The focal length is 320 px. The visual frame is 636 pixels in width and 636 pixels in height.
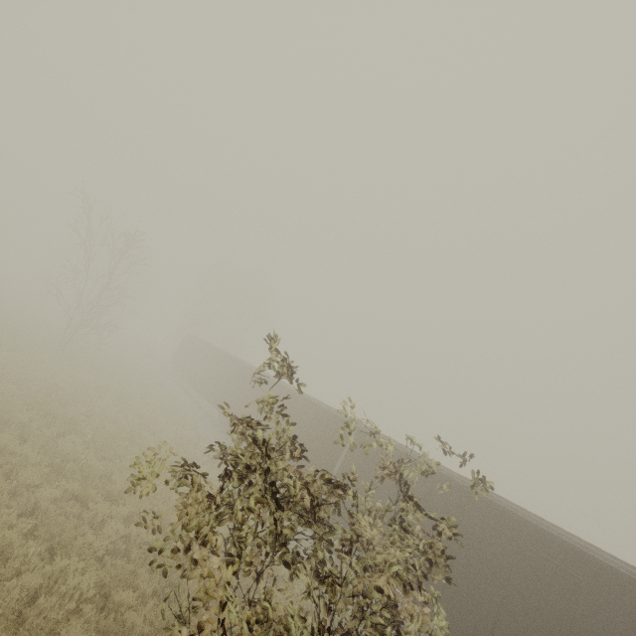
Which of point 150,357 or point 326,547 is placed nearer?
point 326,547

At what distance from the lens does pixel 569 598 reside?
739cm

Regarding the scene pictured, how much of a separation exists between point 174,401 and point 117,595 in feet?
64.4

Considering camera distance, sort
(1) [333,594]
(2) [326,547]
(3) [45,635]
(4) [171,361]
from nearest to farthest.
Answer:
1. (1) [333,594]
2. (2) [326,547]
3. (3) [45,635]
4. (4) [171,361]

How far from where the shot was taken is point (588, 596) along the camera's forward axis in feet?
23.7

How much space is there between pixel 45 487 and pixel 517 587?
12.3 metres

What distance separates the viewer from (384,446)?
512 centimetres

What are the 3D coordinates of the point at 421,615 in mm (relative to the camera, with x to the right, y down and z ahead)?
(1300, 3725, 3980)

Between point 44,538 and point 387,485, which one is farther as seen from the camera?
point 387,485

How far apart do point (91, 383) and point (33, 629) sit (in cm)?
1583

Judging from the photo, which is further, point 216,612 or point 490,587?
point 490,587

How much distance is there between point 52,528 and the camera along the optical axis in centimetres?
685

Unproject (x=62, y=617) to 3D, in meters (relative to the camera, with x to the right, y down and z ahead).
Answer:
(-4.18, 4.90, 5.20)

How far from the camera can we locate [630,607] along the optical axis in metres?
6.78

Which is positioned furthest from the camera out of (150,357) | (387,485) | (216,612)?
(150,357)

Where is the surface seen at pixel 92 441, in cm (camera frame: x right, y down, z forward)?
(-863, 474, 1220)

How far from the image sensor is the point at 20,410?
11094mm

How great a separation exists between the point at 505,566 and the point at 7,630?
10570 millimetres

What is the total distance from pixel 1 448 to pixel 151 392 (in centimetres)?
1606
